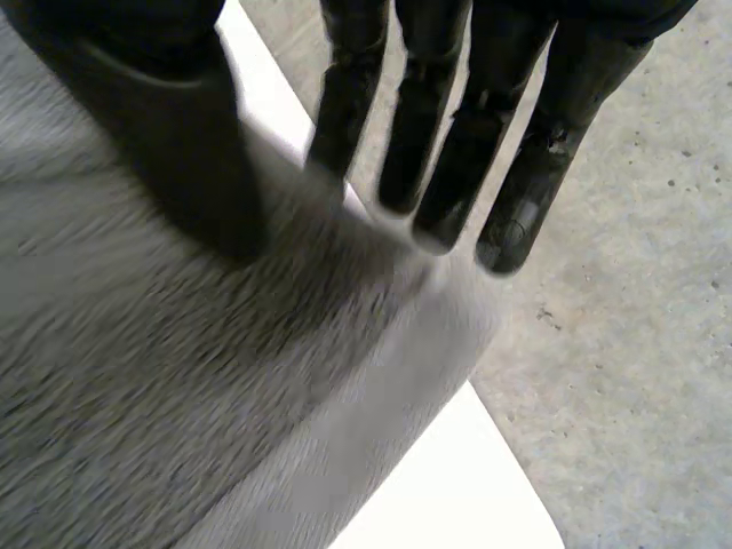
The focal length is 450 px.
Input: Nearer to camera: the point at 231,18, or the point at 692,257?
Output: point at 692,257
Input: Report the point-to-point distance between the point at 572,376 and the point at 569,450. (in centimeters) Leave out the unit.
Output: 8.1
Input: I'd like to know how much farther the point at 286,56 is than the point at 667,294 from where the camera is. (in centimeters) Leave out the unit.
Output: 10.9
